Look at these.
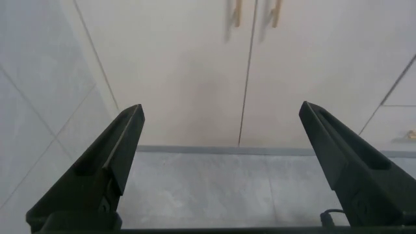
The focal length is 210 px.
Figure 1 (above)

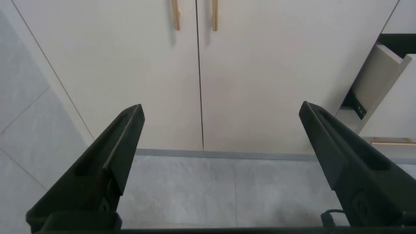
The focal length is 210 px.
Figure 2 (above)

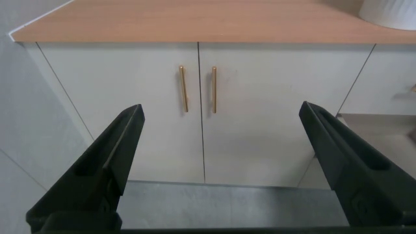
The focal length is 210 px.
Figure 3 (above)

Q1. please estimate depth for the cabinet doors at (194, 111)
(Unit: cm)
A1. 62

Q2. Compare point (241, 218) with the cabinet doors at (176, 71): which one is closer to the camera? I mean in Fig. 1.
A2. cabinet doors at (176, 71)

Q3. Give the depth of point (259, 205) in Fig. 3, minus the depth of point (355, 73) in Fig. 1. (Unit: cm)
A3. 38

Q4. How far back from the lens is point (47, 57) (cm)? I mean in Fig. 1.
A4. 42

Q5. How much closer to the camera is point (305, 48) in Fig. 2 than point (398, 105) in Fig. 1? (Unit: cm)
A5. 15

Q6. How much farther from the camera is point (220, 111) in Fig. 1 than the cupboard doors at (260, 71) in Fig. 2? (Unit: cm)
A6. 12

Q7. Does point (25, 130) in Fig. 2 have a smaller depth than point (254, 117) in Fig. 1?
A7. yes

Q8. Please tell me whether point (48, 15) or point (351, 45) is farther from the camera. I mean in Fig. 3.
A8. point (48, 15)

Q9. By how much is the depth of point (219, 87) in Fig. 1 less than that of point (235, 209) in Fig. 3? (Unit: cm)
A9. 34

